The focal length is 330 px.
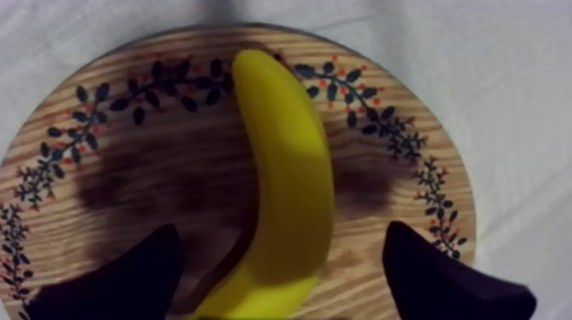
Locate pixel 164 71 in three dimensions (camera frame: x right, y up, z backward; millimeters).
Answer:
(-53, 36, -122)

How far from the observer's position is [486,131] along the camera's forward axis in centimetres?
17.5

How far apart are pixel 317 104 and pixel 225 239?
78 mm

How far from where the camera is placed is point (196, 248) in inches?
6.12

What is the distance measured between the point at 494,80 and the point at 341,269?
5.59 inches

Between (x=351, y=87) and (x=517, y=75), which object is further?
(x=517, y=75)

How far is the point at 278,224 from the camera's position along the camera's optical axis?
0.124 metres

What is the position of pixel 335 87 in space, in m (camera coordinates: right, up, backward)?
(0.017, 0.032, -0.139)

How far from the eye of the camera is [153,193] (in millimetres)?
142

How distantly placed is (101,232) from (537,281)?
0.361m

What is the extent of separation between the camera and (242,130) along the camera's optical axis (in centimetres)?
14.0

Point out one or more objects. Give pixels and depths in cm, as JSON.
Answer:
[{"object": "banana", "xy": [285, 162], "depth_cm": 11.6}, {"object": "board", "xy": [128, 170], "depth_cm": 13.4}]

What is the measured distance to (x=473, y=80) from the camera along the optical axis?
163mm

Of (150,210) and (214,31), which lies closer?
(214,31)

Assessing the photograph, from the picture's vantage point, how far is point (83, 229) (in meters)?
0.137

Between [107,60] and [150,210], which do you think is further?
[150,210]

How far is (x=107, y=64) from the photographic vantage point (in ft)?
0.378
